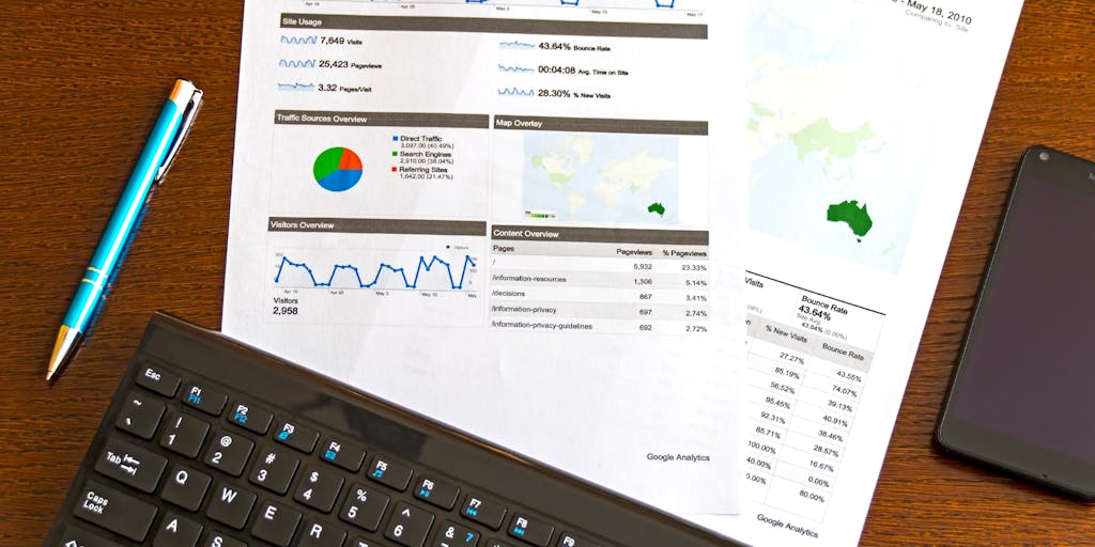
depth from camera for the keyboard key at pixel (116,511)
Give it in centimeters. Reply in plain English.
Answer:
From the look of it, the keyboard key at pixel (116,511) is 44.6 centimeters from the camera.
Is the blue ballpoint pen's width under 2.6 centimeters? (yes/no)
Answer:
Yes
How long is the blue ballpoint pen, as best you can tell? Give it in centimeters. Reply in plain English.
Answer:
The real-world length of the blue ballpoint pen comes to approximately 13.1 centimeters.
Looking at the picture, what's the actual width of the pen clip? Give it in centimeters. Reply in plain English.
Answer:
The span of the pen clip from edge to edge is 0.4 centimeters.
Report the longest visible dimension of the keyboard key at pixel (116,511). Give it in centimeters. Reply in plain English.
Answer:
Physically, the keyboard key at pixel (116,511) is about 2.8 centimeters in length.
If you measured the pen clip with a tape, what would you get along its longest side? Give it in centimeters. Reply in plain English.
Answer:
The maximum extent of the pen clip is roughly 4.2 centimeters.
